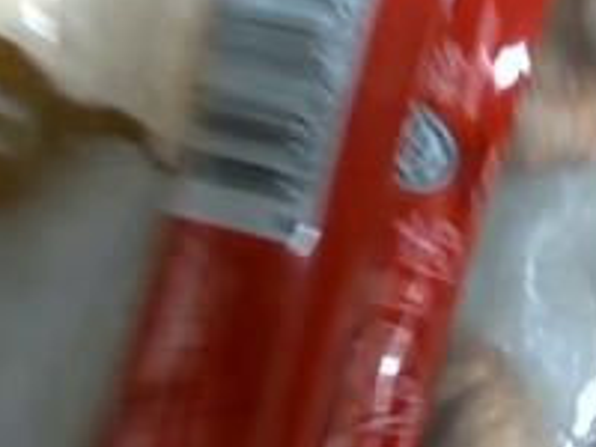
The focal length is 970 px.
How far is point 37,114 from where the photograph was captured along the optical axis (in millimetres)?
122

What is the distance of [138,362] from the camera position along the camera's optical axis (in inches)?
3.96

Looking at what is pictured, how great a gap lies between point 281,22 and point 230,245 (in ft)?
0.079

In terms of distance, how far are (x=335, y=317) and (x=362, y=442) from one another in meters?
0.012

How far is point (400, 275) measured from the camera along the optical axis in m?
0.096

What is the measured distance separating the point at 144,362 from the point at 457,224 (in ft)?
0.113

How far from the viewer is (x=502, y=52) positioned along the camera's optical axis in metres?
0.099

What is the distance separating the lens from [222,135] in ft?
0.333

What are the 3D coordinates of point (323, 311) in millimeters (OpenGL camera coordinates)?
(3, -9, -96)

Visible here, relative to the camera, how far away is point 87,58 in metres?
0.121

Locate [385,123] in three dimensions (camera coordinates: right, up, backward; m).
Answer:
(0.009, 0.010, -0.098)

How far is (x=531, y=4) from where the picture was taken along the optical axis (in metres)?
0.099

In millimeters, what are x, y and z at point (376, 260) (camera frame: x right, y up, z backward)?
(8, -4, -96)

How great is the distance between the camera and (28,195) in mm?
120

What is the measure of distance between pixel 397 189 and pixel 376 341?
0.050ft

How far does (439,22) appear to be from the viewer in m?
0.099
